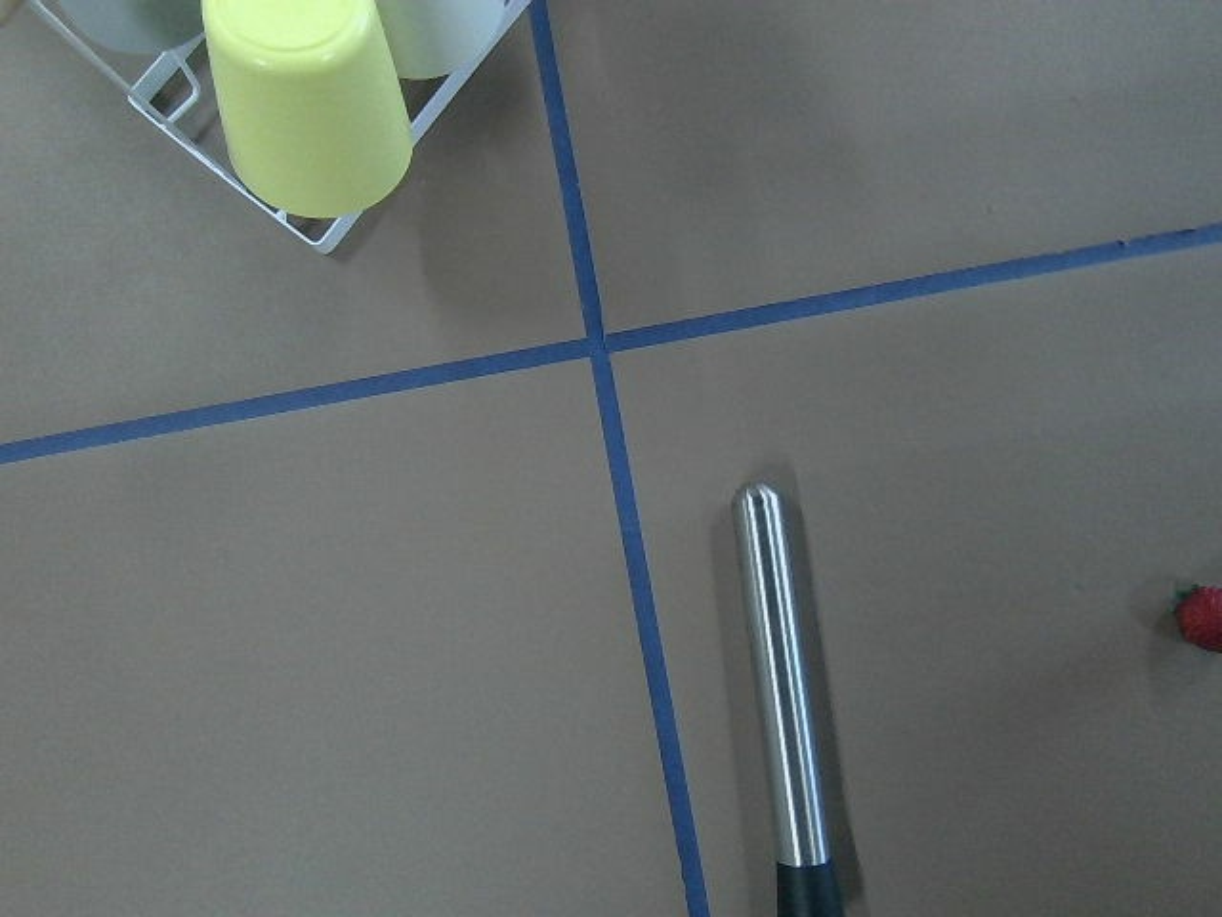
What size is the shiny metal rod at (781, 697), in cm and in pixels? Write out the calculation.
True size ≈ 17.4 cm
Edges: (754, 484), (804, 866)
Size in pixels = √((804 - 754)² + (866 - 484)²) = 385 px
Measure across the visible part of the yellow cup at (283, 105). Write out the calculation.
True size ≈ 6.6 cm
Edges: (222, 117), (397, 83)
Size in pixels = √((397 - 222)² + (117 - 83)²) = 178 px
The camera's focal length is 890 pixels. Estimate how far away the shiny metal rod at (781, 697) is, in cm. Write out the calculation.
Distance from the camera = focal length × true size / size in pixels = 890 × 17.4 / 385 = 40.2 cm
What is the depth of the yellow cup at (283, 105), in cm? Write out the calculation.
Distance from the camera = focal length × true size / size in pixels = 890 × 6.6 / 178 = 33.0 cm
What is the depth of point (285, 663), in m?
0.44
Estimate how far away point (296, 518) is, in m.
0.44
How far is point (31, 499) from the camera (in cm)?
44.8
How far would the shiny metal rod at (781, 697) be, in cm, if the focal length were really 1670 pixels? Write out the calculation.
Distance from the camera = focal length × true size / size in pixels = 1670 × 17.4 / 385 = 75.5 cm
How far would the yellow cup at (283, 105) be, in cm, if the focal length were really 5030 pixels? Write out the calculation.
Distance from the camera = focal length × true size / size in pixels = 5030 × 6.6 / 178 = 186.5 cm
